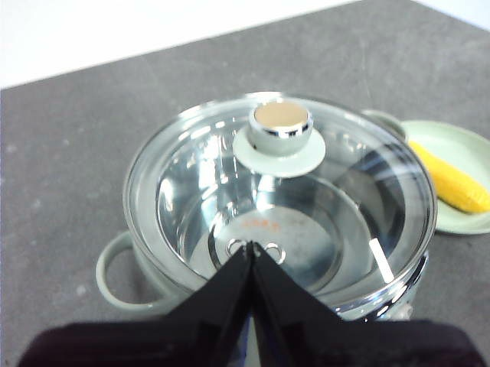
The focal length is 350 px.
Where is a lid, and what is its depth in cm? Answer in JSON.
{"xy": [356, 227], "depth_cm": 33.7}
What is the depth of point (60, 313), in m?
0.352
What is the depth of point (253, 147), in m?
0.264
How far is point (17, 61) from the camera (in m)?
0.624
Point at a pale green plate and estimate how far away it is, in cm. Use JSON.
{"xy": [465, 149], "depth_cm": 49.8}
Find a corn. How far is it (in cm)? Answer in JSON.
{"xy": [456, 187], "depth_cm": 42.4}
